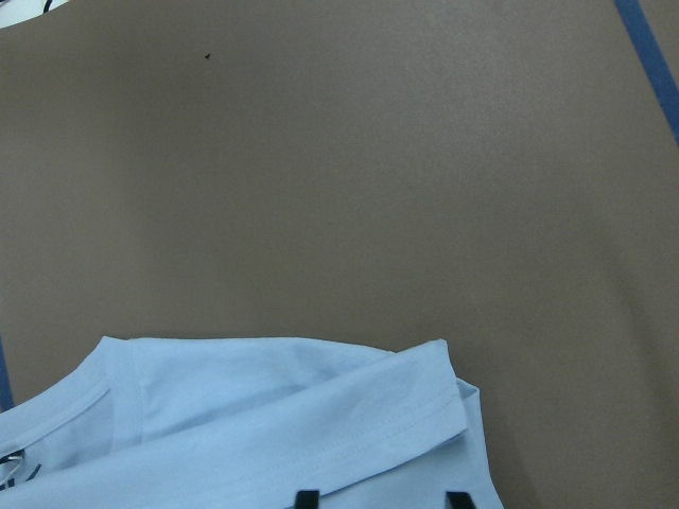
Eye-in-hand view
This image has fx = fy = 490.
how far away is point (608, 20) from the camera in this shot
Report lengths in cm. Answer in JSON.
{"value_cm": 24.1}
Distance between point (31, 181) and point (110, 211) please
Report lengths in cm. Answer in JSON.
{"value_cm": 6.3}
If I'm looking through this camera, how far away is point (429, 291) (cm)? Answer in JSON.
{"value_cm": 24.7}
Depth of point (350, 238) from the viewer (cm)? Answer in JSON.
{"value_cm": 25.8}
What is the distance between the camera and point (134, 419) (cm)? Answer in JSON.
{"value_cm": 27.4}
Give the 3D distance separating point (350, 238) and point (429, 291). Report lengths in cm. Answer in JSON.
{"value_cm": 4.9}
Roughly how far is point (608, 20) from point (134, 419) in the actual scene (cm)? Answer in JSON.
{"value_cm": 32.5}
